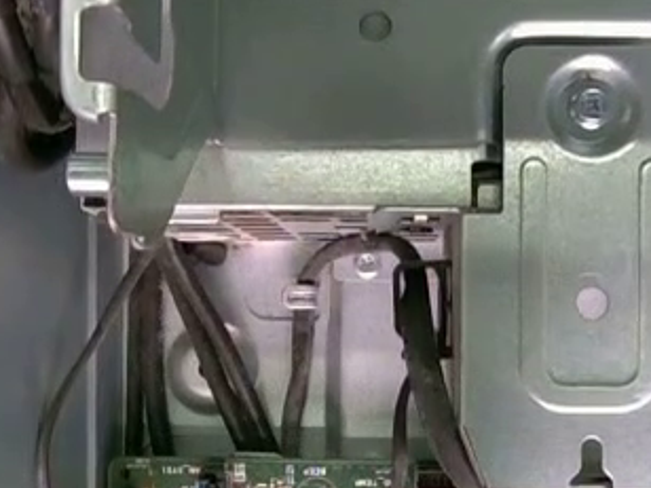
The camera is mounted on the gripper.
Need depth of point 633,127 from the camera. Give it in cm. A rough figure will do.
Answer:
15 cm.
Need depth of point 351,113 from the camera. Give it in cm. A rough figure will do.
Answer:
16 cm.
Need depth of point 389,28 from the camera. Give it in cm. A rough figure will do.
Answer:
16 cm.
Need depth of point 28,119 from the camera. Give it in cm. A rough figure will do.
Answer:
16 cm.
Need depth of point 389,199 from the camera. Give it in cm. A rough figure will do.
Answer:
16 cm.
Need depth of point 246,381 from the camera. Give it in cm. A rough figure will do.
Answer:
25 cm.
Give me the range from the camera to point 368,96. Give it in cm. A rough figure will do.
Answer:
16 cm.
